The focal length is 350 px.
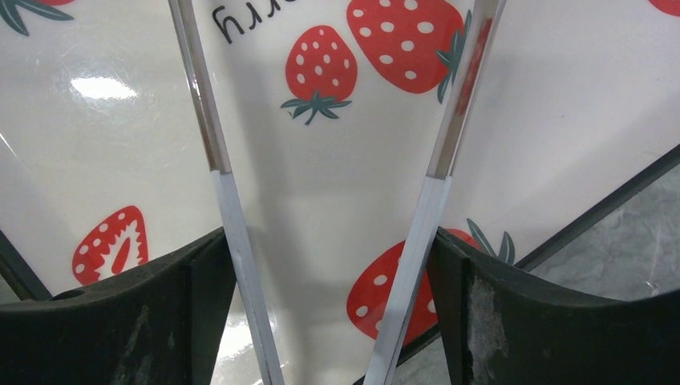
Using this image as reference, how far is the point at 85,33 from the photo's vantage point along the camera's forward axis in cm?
14.8

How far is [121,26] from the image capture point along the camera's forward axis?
14.9 cm

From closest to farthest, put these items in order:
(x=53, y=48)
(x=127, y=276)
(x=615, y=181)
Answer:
(x=127, y=276) → (x=53, y=48) → (x=615, y=181)

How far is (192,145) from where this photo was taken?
155mm

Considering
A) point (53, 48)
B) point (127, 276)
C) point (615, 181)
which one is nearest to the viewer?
point (127, 276)

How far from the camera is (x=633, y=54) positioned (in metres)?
0.166

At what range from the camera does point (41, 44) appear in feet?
0.480

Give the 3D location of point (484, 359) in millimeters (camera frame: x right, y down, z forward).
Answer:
(35, 43, 88)

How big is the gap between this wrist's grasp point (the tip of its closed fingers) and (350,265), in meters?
0.021

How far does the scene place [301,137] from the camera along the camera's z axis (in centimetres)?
15.8

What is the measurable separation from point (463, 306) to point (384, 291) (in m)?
0.063

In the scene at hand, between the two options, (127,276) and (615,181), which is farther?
(615,181)

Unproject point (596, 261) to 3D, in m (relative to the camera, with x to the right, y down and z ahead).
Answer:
(0.124, 0.035, 0.171)

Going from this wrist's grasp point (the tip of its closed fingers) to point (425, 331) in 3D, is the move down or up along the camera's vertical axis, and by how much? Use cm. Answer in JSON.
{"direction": "down", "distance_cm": 4.5}

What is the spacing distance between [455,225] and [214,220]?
11.1 centimetres

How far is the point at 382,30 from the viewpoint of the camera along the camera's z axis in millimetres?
159

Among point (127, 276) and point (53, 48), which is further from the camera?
point (53, 48)

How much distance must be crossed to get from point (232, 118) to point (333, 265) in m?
0.081

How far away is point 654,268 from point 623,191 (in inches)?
2.08

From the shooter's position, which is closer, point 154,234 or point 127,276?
point 127,276

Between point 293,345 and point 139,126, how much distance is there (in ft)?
0.393

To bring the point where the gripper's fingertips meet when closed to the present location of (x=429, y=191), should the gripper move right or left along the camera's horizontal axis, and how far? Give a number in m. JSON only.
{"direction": "right", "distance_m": 0.041}

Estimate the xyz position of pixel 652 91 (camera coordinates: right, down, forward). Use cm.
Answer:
(14.9, -4.8, 16.7)

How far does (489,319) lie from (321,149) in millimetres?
101

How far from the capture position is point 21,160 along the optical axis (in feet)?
0.482

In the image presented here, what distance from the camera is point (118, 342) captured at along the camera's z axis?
0.234 ft

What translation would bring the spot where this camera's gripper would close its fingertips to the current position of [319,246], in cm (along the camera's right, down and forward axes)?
(-0.7, 0.7, 1.1)
